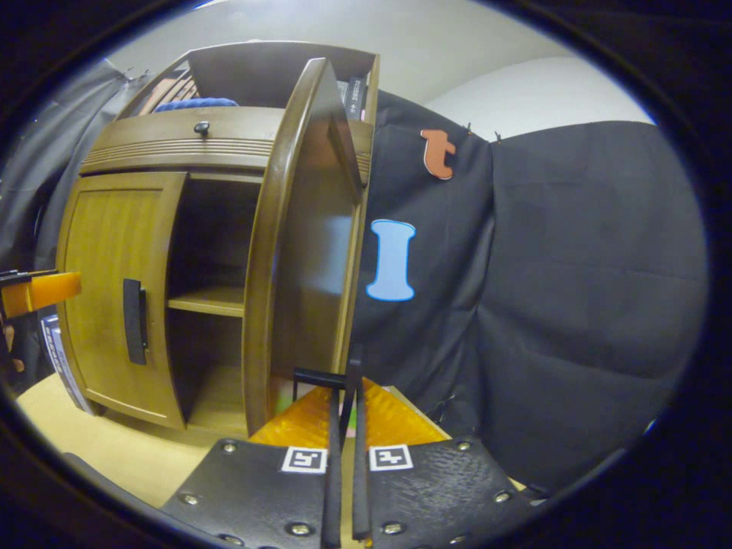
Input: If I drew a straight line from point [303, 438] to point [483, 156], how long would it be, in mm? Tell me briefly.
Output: The straight-line distance between point [303, 438] and point [483, 156] is 1358 mm.
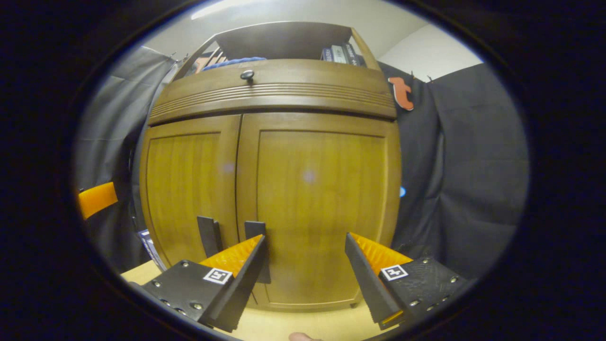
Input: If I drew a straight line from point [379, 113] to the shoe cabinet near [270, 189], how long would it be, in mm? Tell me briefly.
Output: The straight-line distance between point [379, 113] and the shoe cabinet near [270, 189] is 240 mm.
